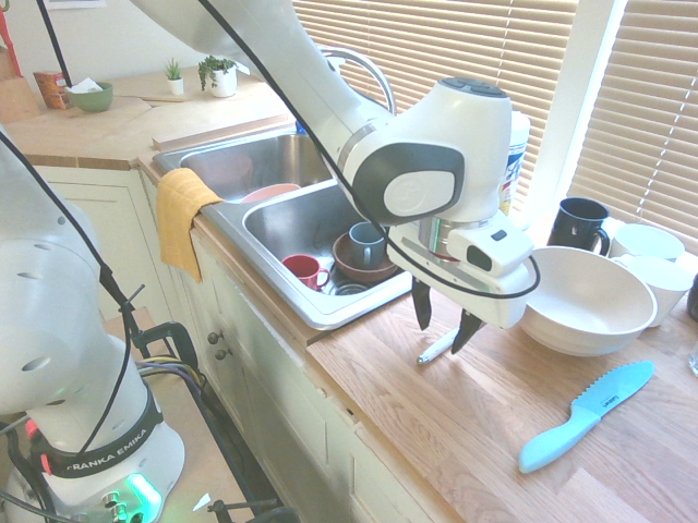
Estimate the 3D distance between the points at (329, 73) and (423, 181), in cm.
15.4
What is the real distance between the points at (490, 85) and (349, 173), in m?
0.155
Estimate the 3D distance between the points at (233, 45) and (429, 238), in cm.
27.6
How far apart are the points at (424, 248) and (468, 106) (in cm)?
19.9
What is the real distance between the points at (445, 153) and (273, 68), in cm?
18.0
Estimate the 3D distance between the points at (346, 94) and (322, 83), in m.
0.033
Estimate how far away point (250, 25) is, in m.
0.301
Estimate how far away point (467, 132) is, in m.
0.394
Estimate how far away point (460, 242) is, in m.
0.456
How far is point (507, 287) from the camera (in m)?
0.449
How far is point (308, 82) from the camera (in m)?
0.429
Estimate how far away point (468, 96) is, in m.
0.384
